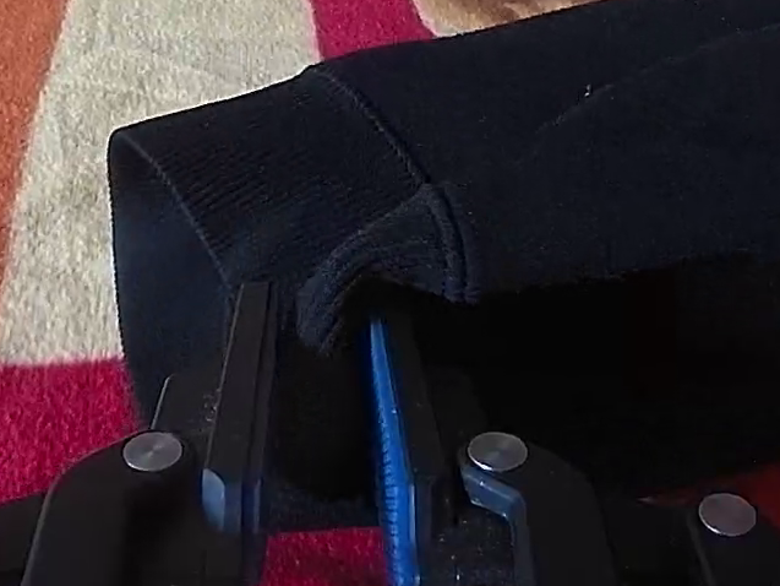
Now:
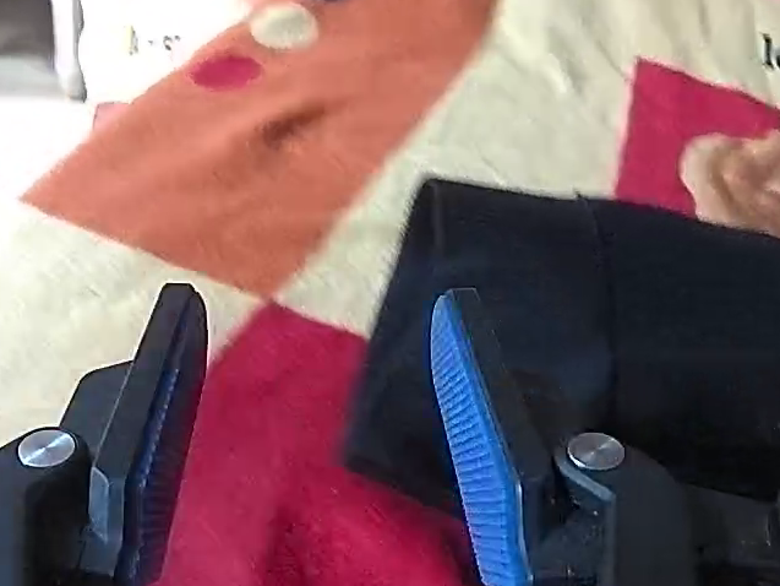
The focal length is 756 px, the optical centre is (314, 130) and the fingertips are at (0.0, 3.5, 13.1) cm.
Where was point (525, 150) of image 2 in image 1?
[193, 14]
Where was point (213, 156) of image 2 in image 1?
out of view
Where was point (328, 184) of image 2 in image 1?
out of view
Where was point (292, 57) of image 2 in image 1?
out of view
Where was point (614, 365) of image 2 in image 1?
[463, 267]
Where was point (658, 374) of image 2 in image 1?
[515, 256]
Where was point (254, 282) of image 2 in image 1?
out of view
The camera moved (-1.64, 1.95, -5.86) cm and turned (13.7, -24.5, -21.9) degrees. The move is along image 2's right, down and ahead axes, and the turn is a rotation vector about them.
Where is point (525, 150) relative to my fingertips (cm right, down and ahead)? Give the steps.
Match in image 1: (193, 14)
Lens distortion: small
Without the rotation = (193, 14) rotated by (-13.7, 24.5, 21.9) degrees = (534, 219)
Shift in y = 219 − 150 = 69 px
Pixels from centre = 219 − 130 = 89 px
Depth = (focal length × move down − pixels from centre × move ahead) ÷ shift = (756 × 1.95 − 89 × (-5.86)) ÷ 69 = (1474.2 − (-521.54)) ÷ 69 = 1995.74 ÷ 69 = 28.9 cm
Right of the camera ≈ 8.3 cm
Down from the camera ≈ 0.8 cm
From the fingertips = (right, down, depth) − fingertips = (8.3, 0.8, 28.9) − (0.0, 3.5, 13.1) = (8.3, -2.7, 15.8) cm
Between the fingers? no
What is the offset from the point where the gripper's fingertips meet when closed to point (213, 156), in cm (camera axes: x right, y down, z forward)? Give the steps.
Match in image 1: out of view, so can't triangulate
Depth by eye ≈ 27.2 cm
Right of the camera = (x − centre x) × depth ÷ focal length = (213 − 314) × 27.2 ÷ 756 = -3.6 cm
Down from the camera = (y − centre y) × depth ÷ focal length = (156 − 130) × 27.2 ÷ 756 = 0.9 cm
From the fingertips = (right, down, depth) − fingertips = (-3.6, 0.9, 27.2) − (0.0, 3.5, 13.1) = (-3.6, -2.6, 14.1) cm
Between the fingers? no
